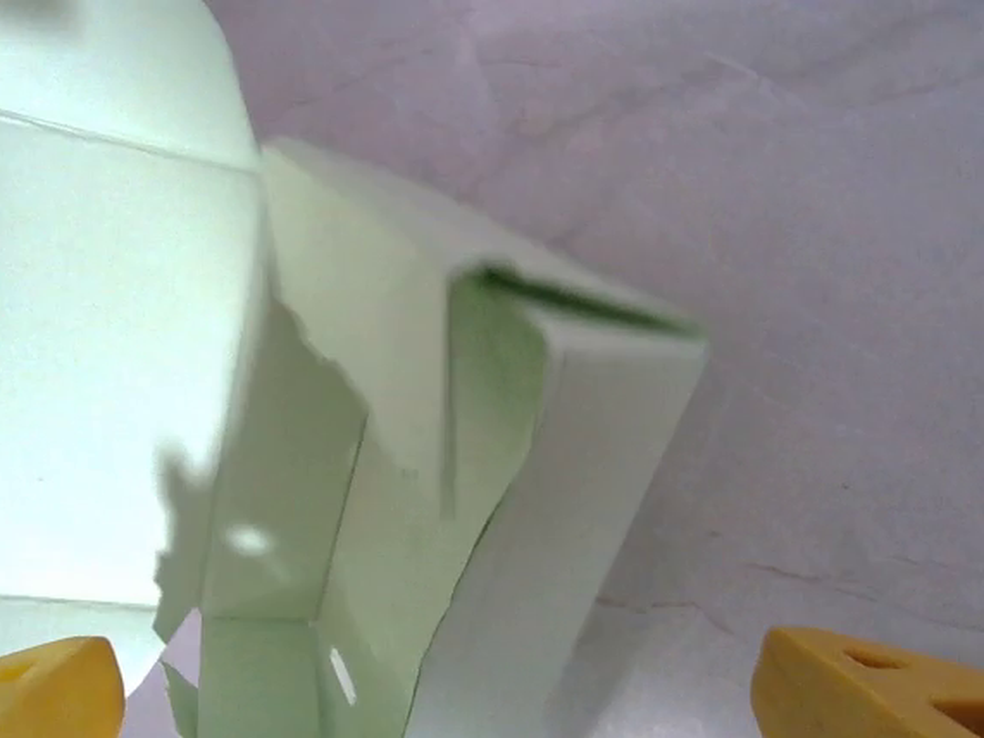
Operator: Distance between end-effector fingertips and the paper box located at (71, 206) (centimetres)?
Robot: Looks like 13.6 centimetres.
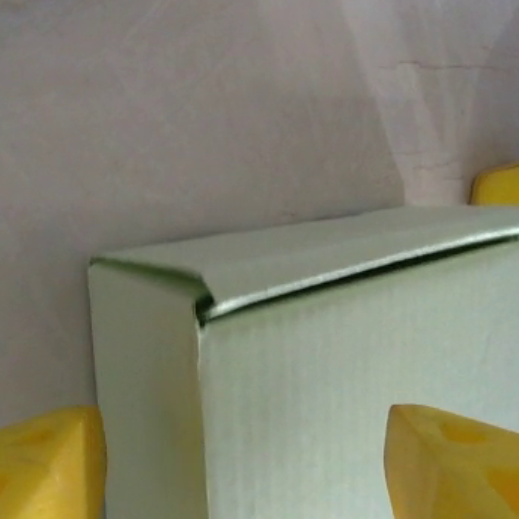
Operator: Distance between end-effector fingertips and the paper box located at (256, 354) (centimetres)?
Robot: Looks like 1.3 centimetres.
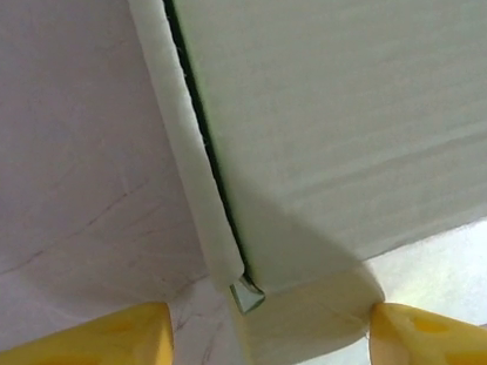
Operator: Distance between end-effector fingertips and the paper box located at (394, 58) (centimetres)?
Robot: Looks like 5.8 centimetres.
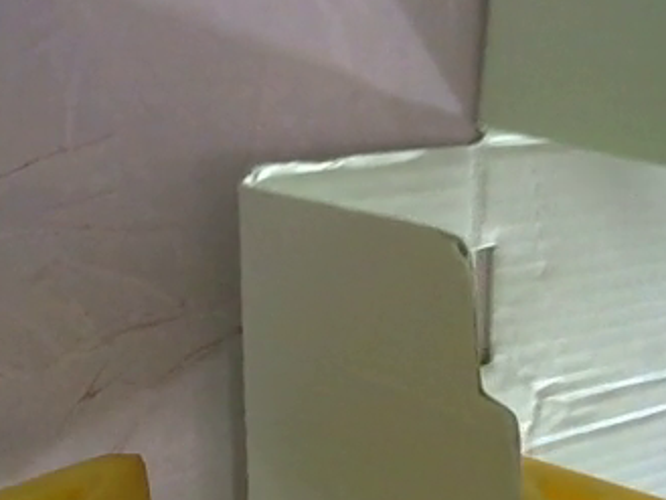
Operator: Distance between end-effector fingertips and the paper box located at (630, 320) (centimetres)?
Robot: Looks like 8.3 centimetres.
